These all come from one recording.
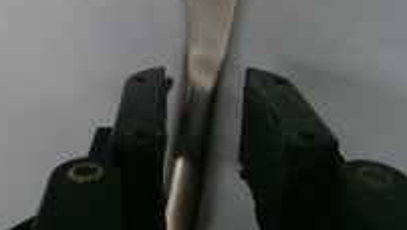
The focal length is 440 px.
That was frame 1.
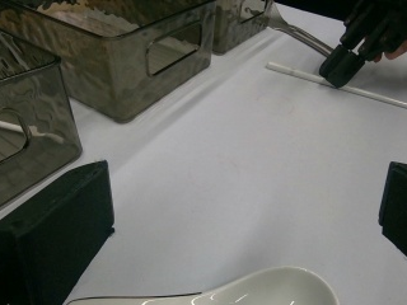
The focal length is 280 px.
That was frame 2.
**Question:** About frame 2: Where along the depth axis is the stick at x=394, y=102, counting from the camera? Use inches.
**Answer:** That's 12.3 inches.

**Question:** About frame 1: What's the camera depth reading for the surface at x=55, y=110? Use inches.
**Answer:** That's 4.8 inches.

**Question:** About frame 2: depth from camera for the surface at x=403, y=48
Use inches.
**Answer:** Estimated at 10.8 inches.

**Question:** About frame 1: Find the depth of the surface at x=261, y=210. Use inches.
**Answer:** It's roughly 3.5 inches from the lens.

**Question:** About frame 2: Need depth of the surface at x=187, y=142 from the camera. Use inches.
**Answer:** The surface at x=187, y=142 sits about 9.4 inches away.

